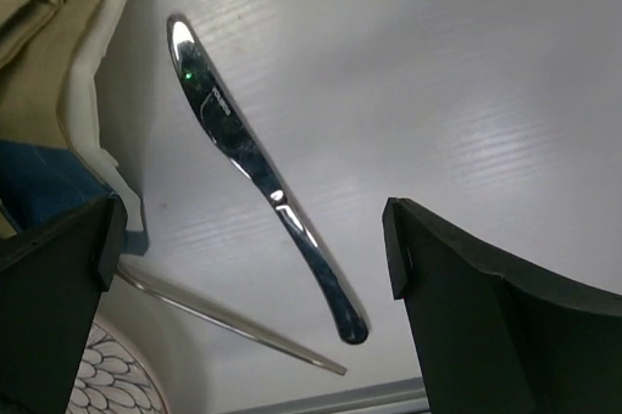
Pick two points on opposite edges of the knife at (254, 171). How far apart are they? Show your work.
Physical size ≈ 22.2 cm
Edge pixels: (167, 28), (359, 344)
Size in pixels = √((359 − 167)² + (344 − 28)²) = 370 px
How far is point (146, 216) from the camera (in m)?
0.295
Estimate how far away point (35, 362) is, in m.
0.101
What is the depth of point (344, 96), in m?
0.249
